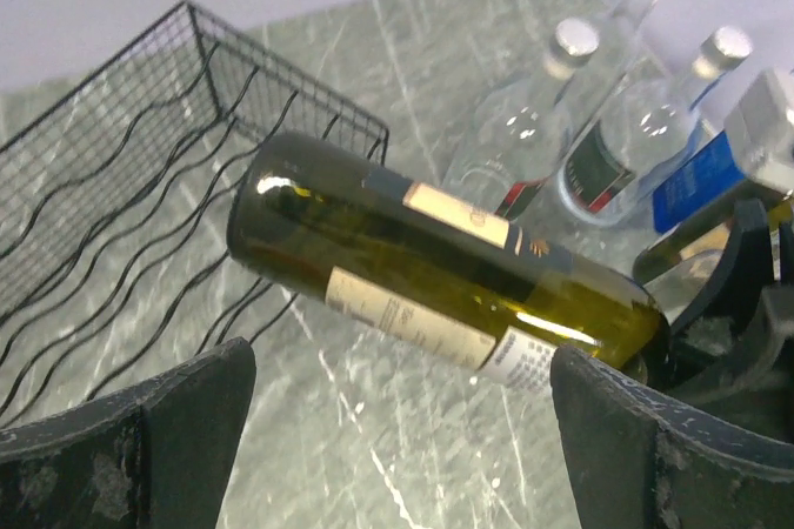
Q1. From the camera's view, to catch the silver cap located at (726, 47) before it topples sideways into the bottle located at (421, 265), put the support on its right or left side?
A1. Left

Q2. Sweeping the gripper from the image's left edge toward its right edge, which object does it meet first, the silver cap located at (726, 47) or the bottle located at (421, 265)?
A2. The bottle

Q3. Would recording the width of the bottle located at (421, 265) in place of the width of the silver cap located at (726, 47) underestimate or overestimate the true width of the silver cap located at (726, 47)?
A3. Overestimate

Q4. Subtracting the camera distance of the bottle located at (421, 265) from that of the silver cap located at (726, 47), is the result positive or negative?
A4. Positive

